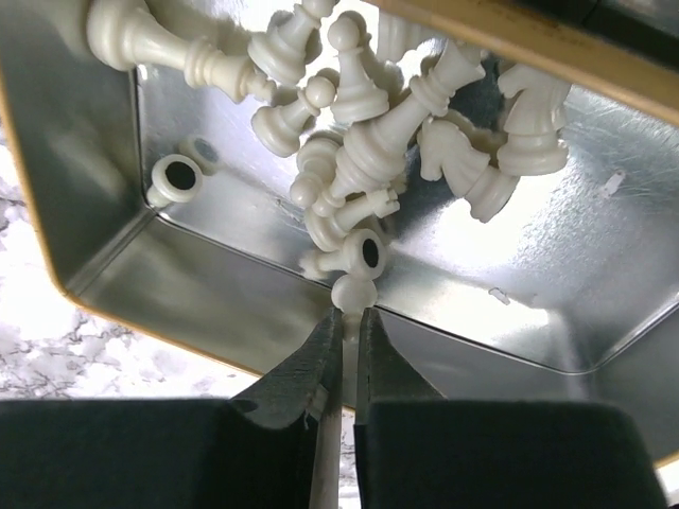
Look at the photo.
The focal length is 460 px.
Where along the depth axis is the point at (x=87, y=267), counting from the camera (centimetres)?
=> It's roughly 15.2 centimetres from the lens.
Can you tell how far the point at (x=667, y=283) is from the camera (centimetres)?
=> About 13.9 centimetres.
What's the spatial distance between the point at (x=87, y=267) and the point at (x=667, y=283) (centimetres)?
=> roughly 18.6 centimetres
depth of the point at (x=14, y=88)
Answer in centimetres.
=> The camera is 10.4 centimetres from the point at (x=14, y=88).
